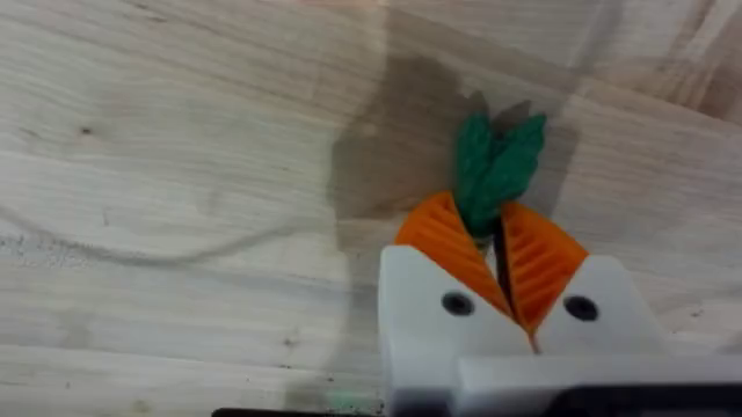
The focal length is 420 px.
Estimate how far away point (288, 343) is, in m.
0.247
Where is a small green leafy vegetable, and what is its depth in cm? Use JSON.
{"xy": [493, 168], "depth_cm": 18.2}
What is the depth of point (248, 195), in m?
0.189
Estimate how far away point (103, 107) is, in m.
0.162
